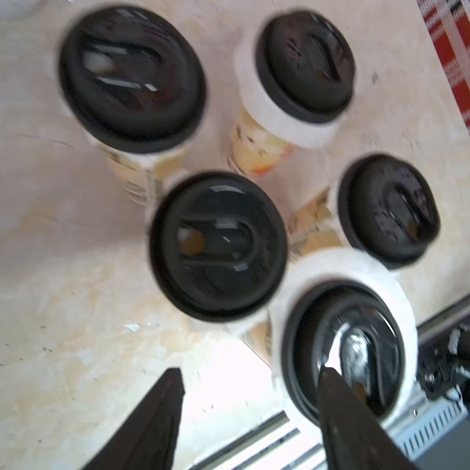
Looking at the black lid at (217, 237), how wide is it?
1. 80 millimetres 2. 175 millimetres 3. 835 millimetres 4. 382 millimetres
1. 80 millimetres

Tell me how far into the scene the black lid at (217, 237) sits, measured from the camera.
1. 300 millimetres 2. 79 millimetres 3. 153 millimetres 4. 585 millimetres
3. 153 millimetres

